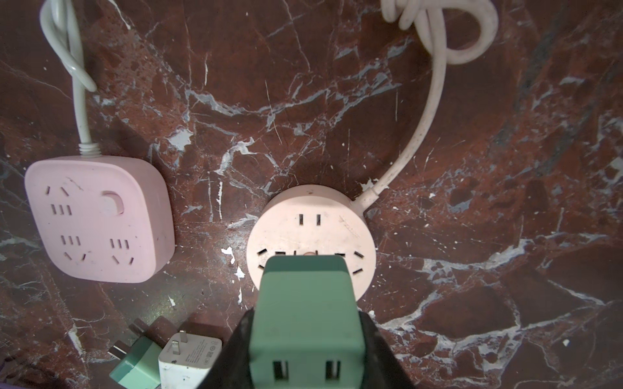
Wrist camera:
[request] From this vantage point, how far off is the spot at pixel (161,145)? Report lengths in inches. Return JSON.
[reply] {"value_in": 7.2}
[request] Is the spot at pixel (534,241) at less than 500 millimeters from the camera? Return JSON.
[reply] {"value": true}
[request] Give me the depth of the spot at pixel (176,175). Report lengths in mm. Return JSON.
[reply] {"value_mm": 189}
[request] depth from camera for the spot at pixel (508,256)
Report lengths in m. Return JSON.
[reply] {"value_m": 0.189}
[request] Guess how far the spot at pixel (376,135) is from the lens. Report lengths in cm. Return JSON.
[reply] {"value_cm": 16.8}
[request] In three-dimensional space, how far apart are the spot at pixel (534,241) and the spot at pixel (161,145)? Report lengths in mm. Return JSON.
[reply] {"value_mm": 320}
